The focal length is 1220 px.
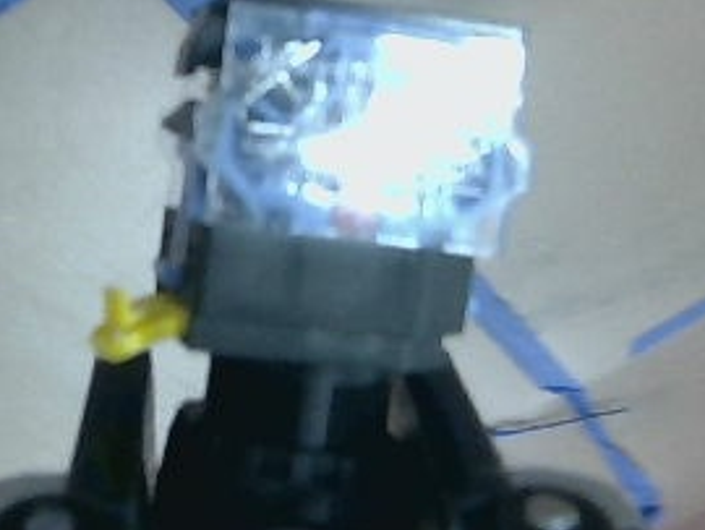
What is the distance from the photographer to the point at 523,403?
0.448 meters

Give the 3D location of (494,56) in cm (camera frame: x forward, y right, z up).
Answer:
(13.5, 1.5, 2.3)

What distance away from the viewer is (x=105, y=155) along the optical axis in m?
0.254

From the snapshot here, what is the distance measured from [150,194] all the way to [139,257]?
0.029 m

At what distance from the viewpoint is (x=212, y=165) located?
0.431ft

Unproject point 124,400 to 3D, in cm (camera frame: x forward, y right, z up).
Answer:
(13.9, -2.6, -1.5)

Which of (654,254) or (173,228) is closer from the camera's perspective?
(173,228)

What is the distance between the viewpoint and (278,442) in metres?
0.139

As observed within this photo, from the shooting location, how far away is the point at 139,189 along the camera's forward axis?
0.880 feet

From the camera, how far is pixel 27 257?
282 millimetres

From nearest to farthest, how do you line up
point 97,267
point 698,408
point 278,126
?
point 278,126
point 97,267
point 698,408

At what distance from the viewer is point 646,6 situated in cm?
25.8

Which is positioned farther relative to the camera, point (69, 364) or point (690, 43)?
point (69, 364)

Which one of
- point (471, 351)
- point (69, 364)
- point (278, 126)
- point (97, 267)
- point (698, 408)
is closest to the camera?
point (278, 126)

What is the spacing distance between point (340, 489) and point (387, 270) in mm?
25

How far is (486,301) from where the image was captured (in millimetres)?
370

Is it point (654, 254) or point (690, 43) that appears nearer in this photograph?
point (690, 43)

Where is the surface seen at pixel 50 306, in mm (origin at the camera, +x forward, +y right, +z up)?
(306, -76, -11)

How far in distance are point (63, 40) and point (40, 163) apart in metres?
0.040

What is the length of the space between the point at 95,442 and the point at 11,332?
19.3 centimetres

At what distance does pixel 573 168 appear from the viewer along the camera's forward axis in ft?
1.026

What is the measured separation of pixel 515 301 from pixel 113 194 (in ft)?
0.494
